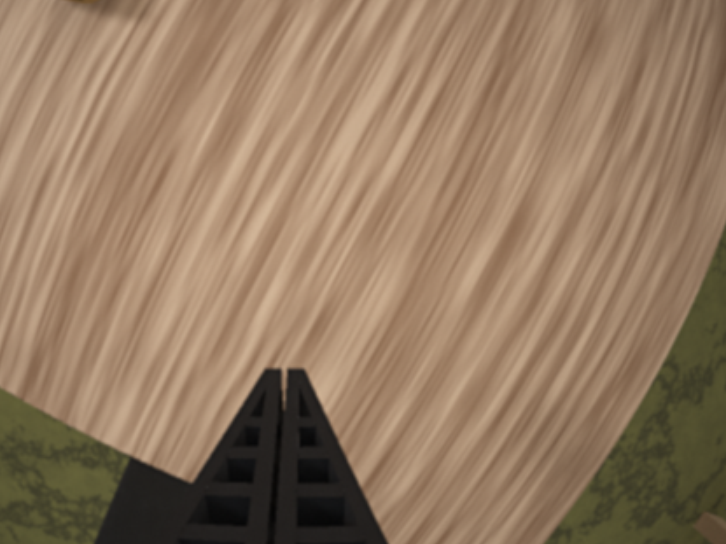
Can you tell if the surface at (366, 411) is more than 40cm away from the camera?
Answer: Nope.
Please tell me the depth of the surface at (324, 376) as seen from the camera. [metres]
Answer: About 0.194m.
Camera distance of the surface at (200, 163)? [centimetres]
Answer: About 17.0cm.
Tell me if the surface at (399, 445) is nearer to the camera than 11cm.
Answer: Nope.
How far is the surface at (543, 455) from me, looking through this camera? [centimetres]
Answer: About 22.4cm.
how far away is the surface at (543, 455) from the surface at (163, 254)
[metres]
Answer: About 0.194m.
